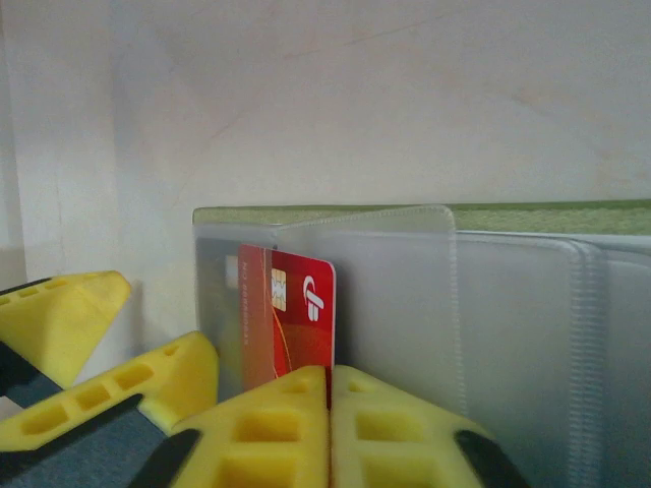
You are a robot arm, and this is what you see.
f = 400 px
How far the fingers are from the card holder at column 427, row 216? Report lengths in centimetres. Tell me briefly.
About 4.6 cm.
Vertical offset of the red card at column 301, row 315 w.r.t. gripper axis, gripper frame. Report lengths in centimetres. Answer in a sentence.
I'd say 0.6 cm up.
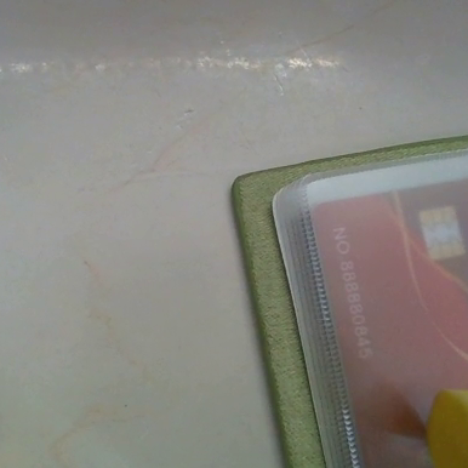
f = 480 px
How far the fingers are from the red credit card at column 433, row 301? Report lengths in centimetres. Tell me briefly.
About 5.5 cm.
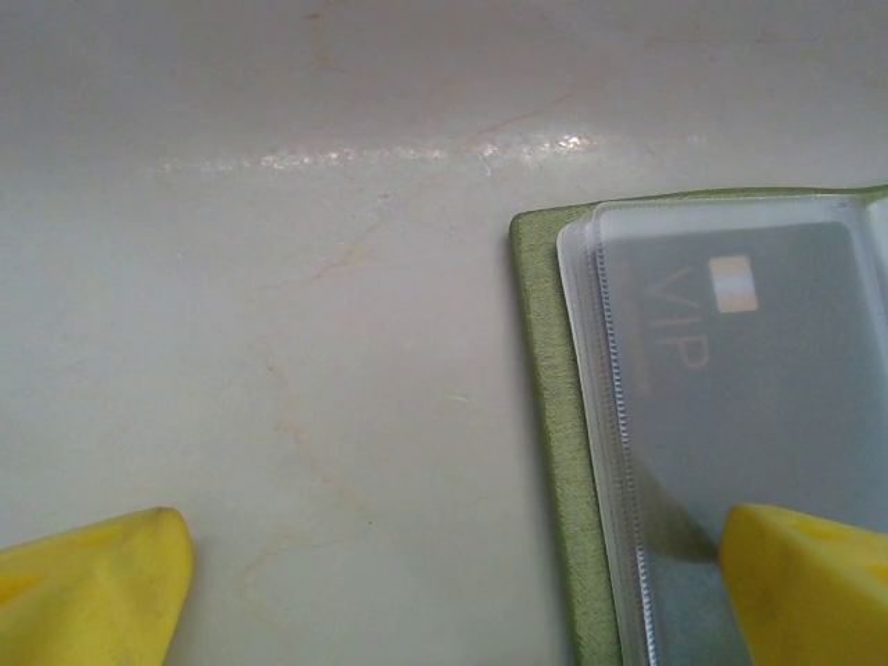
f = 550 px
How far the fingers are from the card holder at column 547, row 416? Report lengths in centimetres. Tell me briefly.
About 2.9 cm.
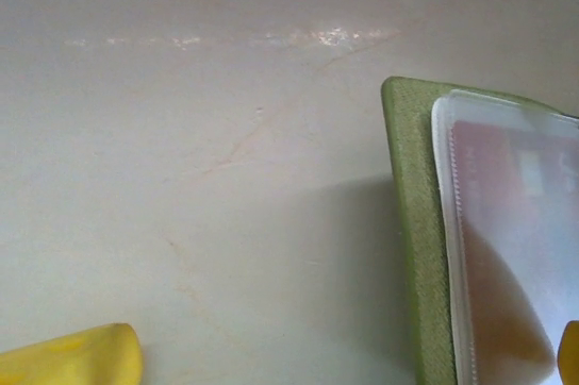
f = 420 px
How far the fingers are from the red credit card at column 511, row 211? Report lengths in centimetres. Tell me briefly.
About 5.7 cm.
